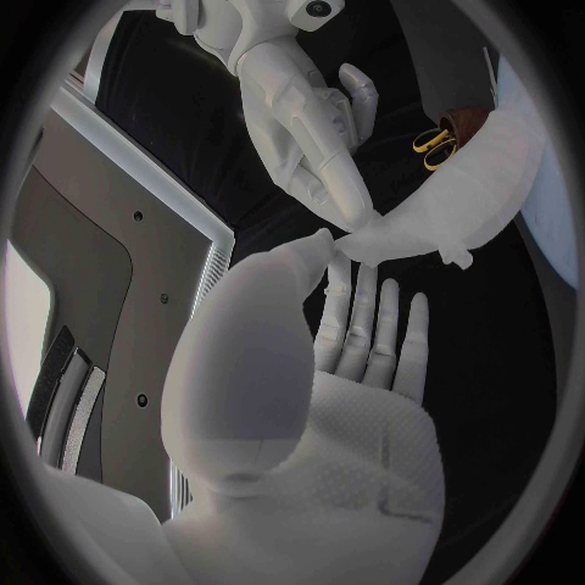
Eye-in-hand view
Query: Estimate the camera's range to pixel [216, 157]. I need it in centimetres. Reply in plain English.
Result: Looking through the camera, pixel [216, 157] is about 95.8 cm away.
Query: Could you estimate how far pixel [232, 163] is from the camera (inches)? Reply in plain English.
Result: Looking through the camera, pixel [232, 163] is about 39.4 in away.
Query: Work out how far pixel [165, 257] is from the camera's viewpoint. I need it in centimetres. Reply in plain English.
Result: Measured from the camera, pixel [165, 257] is 98.4 cm away.
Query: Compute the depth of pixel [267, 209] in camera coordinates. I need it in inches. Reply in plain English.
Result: The depth of pixel [267, 209] is 48.8 in.
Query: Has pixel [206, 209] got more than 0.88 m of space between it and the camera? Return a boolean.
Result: True
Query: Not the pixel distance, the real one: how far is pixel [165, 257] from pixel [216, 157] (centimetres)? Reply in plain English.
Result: As the crow flies, pixel [165, 257] to pixel [216, 157] is 68.8 cm.
